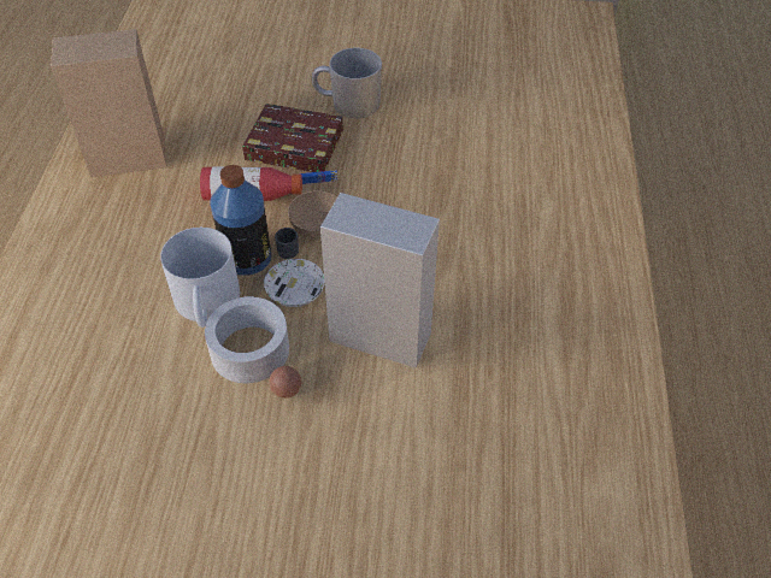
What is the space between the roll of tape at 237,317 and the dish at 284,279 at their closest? 2.4 cm
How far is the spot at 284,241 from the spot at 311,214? 6.8 cm
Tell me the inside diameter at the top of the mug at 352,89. 8.0 cm
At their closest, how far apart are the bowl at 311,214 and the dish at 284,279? 4.5 cm
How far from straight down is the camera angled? 39 degrees
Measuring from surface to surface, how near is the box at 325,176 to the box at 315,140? 0.9 cm
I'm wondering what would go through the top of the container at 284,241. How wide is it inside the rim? 2.8 cm
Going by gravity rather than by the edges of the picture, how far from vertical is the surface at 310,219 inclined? 89 degrees
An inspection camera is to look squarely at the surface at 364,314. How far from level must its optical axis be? 0 degrees
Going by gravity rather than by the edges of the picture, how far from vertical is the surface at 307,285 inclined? 90 degrees
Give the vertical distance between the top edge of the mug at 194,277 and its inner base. 8.4 cm
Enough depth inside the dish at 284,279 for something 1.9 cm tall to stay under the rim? no
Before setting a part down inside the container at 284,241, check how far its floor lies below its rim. 2.8 cm
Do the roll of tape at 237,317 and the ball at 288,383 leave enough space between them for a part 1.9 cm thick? no
